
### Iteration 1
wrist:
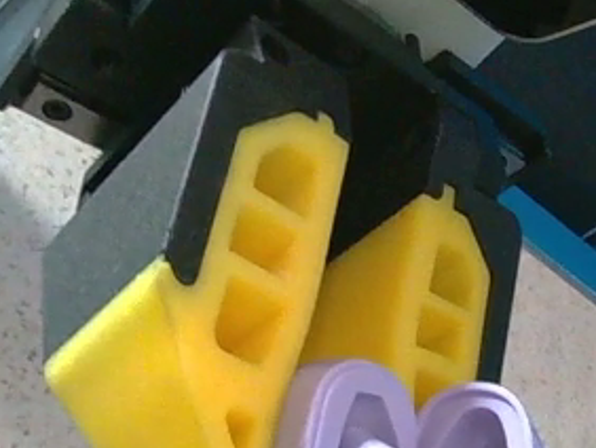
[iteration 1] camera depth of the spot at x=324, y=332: 0.146 meters

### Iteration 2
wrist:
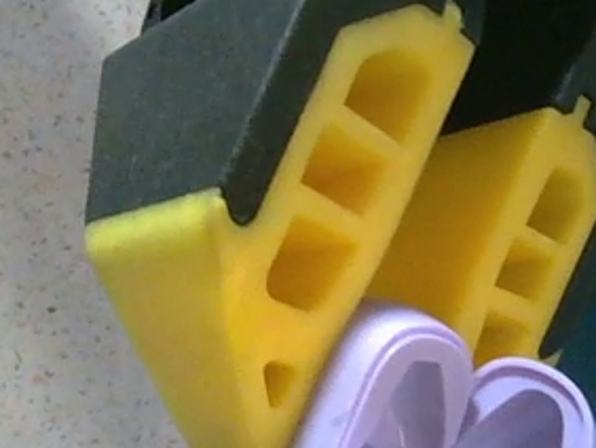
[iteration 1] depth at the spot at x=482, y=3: 0.131 meters
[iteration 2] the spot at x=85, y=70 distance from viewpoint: 0.379 meters
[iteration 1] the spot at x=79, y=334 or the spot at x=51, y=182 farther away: the spot at x=51, y=182
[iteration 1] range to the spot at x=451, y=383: 0.135 meters
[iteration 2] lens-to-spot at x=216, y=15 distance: 0.108 meters
